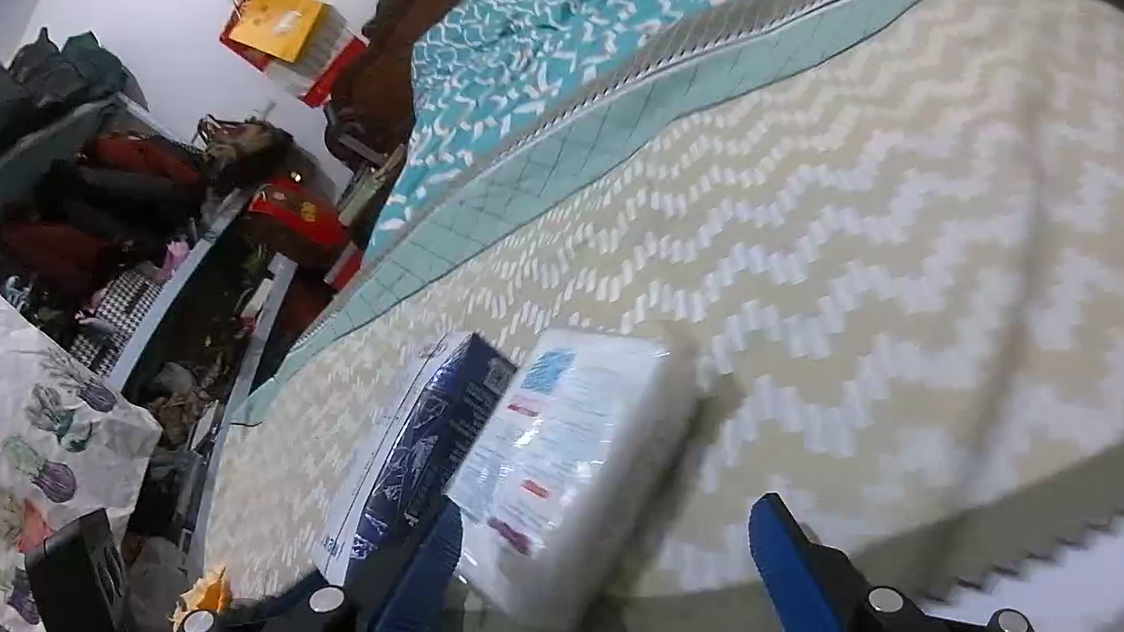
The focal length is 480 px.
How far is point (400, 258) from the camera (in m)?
0.44
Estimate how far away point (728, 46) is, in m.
0.29
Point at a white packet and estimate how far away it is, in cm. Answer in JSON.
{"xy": [567, 461], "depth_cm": 13.6}
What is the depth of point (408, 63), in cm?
157.4
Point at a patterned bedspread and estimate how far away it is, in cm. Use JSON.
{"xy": [506, 55], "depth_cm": 94.7}
